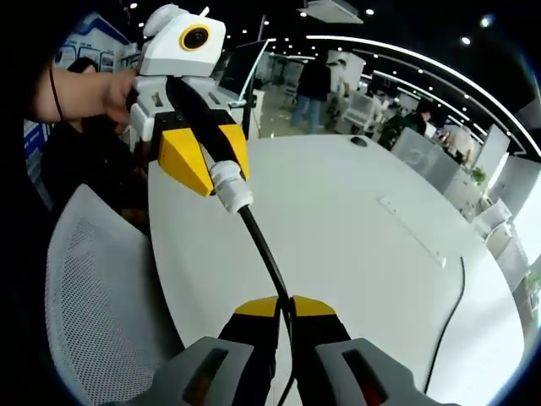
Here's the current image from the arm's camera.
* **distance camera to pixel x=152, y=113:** 8 centimetres
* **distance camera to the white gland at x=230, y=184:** 10 centimetres
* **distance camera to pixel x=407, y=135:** 83 centimetres
